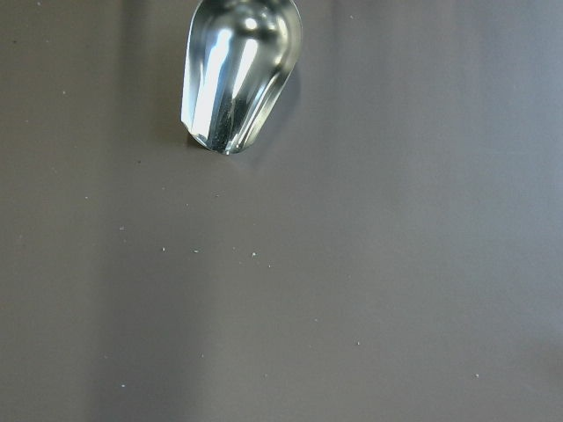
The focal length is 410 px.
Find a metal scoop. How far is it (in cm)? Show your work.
Pixel: (243, 41)
Edges: (185, 69), (286, 80)
Apparent size = √((286 - 185)² + (80 - 69)²) = 102 px
True size ≈ 9.0 cm
Distance from the camera = focal length × true size / apparent size = 410 × 9.0 / 102 = 36.2 cm
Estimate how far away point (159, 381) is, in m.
0.36
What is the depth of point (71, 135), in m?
0.38
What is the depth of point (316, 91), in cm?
38.5
